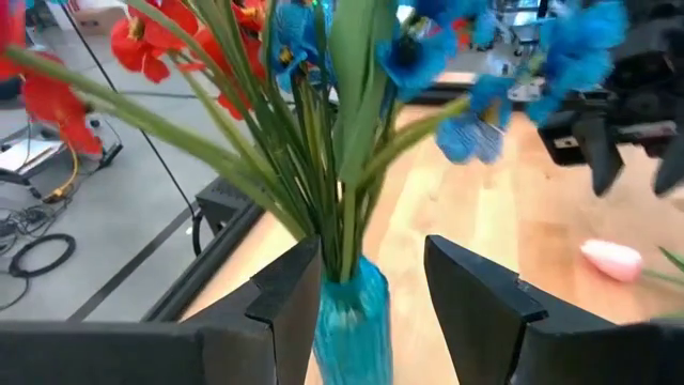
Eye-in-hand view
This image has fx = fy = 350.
What depth would a depth sensor at the camera report for point (291, 364)? I need it in m. Tell me briefly.
Answer:
Maybe 0.07 m.
At what distance from the camera does point (117, 278) appear? I need it in m. Tell me briefly.
Answer:
Estimated at 1.77 m.
quick q: point (496, 181) under 1 m from the cam? (yes/no)
Answer:
Yes
From where the camera stands, is point (12, 150) or point (87, 211) closer? Tell me briefly.
Answer:
Point (87, 211), by the look of it.
Distance of point (125, 219) from the lens? I need it in m. Tell me briefly.
Answer:
About 2.15 m.
please estimate depth for point (156, 182)
I need it in m. Tell me briefly.
Answer:
Roughly 2.46 m.
